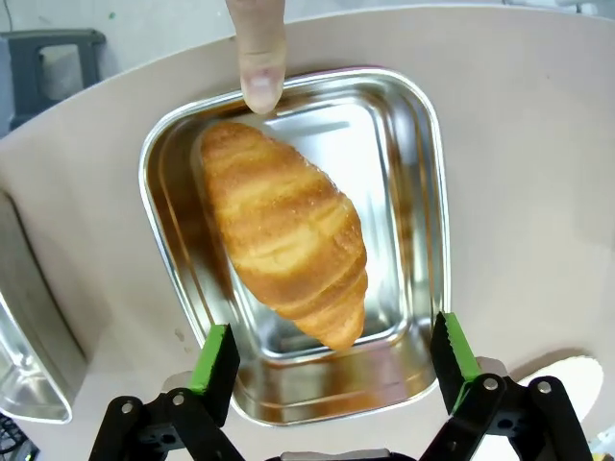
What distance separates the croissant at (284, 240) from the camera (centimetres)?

The depth is 15.7 centimetres.

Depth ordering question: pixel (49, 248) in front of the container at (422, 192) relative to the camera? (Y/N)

N

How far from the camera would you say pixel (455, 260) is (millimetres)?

Around 217 millimetres.

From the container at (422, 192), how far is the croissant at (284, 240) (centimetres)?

Around 7.0 centimetres.

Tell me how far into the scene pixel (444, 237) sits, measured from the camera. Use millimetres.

150 millimetres.

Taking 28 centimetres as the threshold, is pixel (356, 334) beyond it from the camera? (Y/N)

N

